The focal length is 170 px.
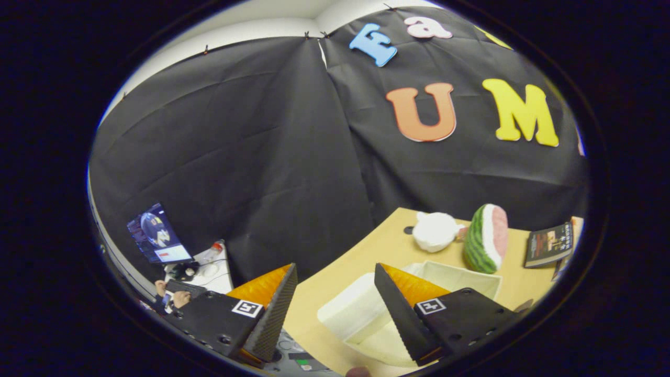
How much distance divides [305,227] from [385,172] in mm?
564

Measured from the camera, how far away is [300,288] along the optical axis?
467 mm

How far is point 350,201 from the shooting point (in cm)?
99.2

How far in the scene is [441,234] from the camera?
1.439 ft

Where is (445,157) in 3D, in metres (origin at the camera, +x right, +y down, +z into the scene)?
(0.463, -0.172, 0.625)

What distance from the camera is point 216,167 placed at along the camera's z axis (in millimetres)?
643

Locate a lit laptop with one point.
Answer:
(157, 236)

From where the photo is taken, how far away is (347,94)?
0.831 metres

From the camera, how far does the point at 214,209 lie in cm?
67.4

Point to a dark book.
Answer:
[548, 244]

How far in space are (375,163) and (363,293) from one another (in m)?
0.746

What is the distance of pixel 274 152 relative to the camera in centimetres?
76.2

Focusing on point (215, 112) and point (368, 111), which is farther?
point (368, 111)

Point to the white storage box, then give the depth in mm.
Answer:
(360, 314), 314 mm

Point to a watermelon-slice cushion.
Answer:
(486, 238)

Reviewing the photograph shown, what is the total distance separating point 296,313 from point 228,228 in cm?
61.8

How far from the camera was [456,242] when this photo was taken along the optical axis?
47.3 centimetres

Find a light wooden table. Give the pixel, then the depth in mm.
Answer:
(377, 245), 615 mm

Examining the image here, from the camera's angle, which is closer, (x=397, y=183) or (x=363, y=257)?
(x=363, y=257)

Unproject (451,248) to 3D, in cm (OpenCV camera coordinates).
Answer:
(39.0, 22.8, 45.9)

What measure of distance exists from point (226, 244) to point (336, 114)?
40.49 inches

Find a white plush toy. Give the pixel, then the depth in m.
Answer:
(435, 230), 0.456 m

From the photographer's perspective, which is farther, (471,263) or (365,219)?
(365,219)
